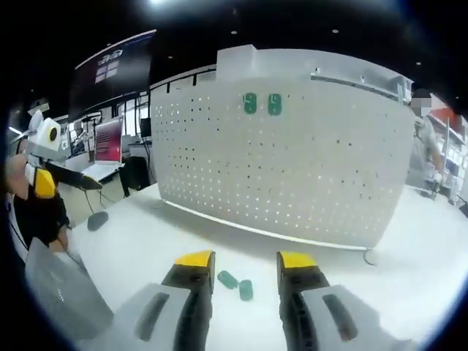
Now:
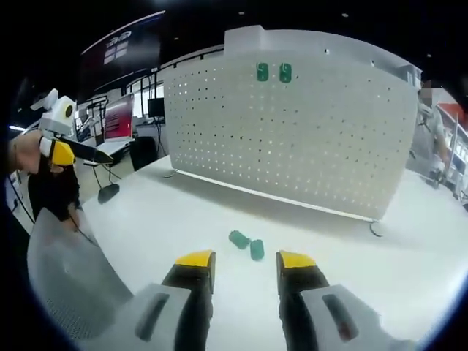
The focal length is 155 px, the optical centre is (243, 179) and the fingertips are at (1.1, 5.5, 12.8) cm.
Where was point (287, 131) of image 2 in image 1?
[276, 165]
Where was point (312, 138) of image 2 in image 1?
[303, 172]
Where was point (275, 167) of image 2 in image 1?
[264, 202]
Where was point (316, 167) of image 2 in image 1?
[308, 201]
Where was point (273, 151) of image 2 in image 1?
[262, 186]
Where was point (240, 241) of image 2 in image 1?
[229, 282]
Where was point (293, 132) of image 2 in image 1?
[283, 167]
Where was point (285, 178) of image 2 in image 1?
[275, 214]
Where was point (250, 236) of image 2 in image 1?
[238, 277]
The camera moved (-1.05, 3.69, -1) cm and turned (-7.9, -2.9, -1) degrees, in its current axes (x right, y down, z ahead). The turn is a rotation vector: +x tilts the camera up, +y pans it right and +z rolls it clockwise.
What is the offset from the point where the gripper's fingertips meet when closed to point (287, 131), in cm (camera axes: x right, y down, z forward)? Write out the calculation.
Match in image 1: (276, 165)
Lens distortion: too large to triangulate
Depth ≈ 32.0 cm
Right of the camera ≈ 9.6 cm
Down from the camera ≈ -10.7 cm
Offset = (right, down, depth) − fingertips = (9.6, -10.7, 32.0) − (1.1, 5.5, 12.8) = (8.5, -16.2, 19.2) cm
Is that point where the fingertips would close? no
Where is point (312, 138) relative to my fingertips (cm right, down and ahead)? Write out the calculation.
Match in image 1: (303, 172)
Lens distortion: too large to triangulate
Depth ≈ 30.2 cm
Right of the camera ≈ 14.9 cm
Down from the camera ≈ -8.9 cm
Offset = (right, down, depth) − fingertips = (14.9, -8.9, 30.2) − (1.1, 5.5, 12.8) = (13.8, -14.4, 17.4) cm
Is that point where the fingertips would close? no
